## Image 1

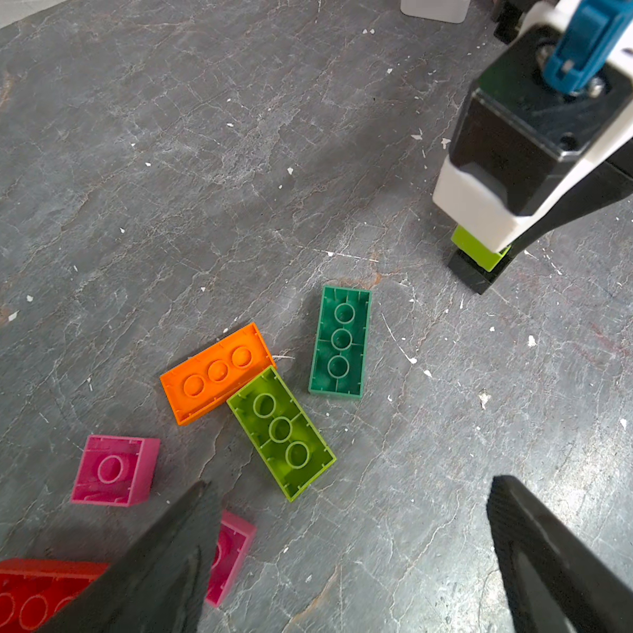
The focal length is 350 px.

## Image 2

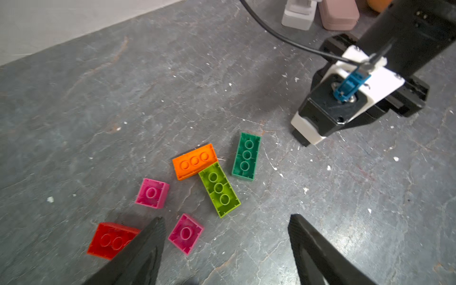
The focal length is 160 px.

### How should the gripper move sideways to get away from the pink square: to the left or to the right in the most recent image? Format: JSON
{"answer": "right"}

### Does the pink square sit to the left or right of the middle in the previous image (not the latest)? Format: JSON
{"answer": "left"}

